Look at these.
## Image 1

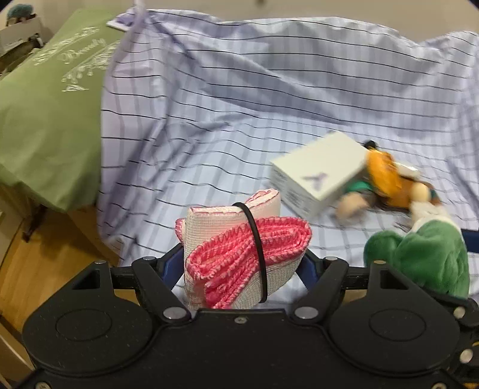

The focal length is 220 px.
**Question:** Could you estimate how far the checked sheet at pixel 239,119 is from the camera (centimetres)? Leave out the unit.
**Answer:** 49.9

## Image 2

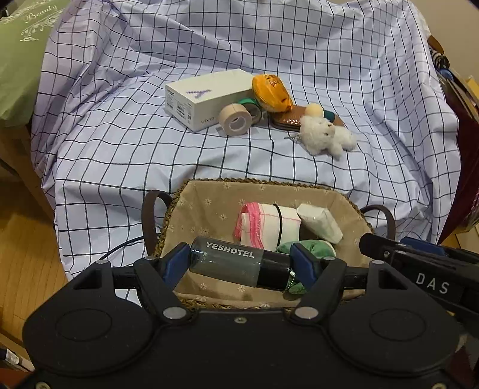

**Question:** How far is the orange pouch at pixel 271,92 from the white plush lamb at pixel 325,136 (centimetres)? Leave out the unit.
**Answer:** 10.9

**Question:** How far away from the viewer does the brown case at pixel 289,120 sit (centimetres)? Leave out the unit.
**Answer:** 36.9

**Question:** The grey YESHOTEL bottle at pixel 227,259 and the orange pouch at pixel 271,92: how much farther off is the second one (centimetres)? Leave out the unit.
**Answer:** 19.8

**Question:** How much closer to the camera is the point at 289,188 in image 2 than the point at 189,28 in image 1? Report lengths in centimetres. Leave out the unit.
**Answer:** 11.1

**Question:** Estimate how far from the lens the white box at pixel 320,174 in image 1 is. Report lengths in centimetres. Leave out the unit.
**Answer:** 30.3

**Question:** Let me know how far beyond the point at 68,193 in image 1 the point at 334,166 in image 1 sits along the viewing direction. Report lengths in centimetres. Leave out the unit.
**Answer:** 9.8

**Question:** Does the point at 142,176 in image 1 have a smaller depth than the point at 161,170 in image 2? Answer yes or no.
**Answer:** no

